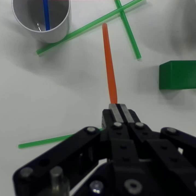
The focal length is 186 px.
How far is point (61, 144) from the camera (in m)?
0.11
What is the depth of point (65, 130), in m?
0.39
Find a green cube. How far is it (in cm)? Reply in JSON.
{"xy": [181, 74], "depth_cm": 32.7}
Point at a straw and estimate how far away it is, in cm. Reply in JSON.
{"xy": [109, 62], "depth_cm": 37.8}
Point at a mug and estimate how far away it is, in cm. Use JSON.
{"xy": [57, 35], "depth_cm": 32.3}
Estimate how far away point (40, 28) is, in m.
0.38
